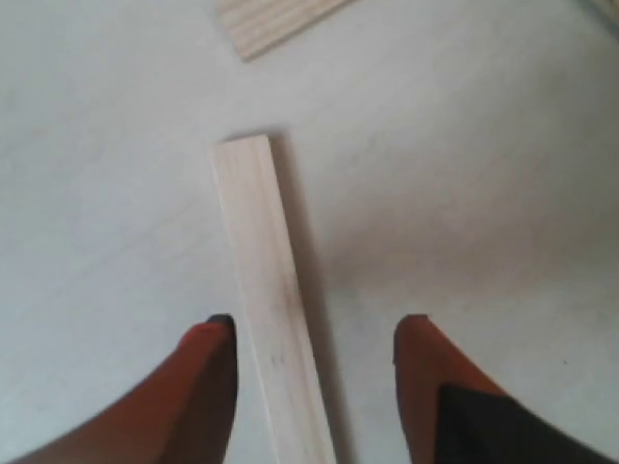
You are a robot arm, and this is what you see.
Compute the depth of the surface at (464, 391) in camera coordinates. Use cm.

Looks like 8.5 centimeters.

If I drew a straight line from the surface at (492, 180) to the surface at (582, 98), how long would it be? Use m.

Around 0.037 meters.

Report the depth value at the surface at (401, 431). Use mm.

About 157 millimeters from the camera.

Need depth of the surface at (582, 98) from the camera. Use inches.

Looks like 6.1 inches.

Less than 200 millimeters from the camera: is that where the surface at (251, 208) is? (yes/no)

Yes

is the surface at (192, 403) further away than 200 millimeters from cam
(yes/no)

No

